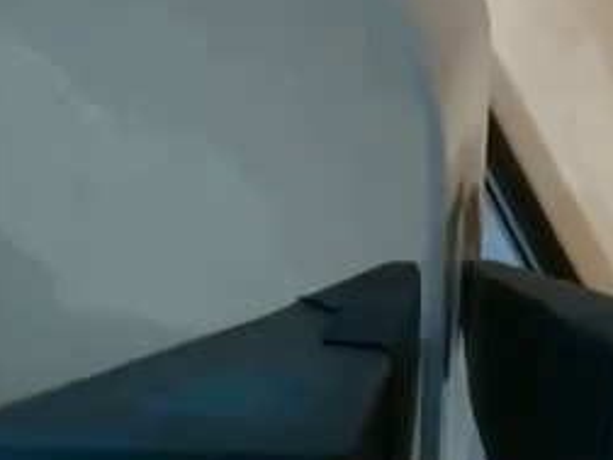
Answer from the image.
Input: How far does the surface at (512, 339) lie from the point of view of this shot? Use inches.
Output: 3.3
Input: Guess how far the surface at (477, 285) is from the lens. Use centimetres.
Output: 9.4
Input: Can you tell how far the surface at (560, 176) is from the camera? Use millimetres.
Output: 405
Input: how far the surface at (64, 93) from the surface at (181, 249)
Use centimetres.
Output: 4.1
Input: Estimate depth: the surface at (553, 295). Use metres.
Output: 0.080
